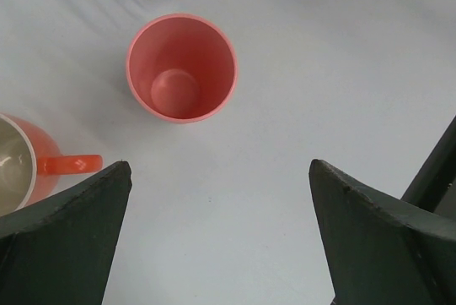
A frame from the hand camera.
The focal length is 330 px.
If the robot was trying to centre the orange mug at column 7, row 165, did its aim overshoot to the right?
yes
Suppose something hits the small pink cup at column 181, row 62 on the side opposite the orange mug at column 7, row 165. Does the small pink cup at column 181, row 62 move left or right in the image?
left
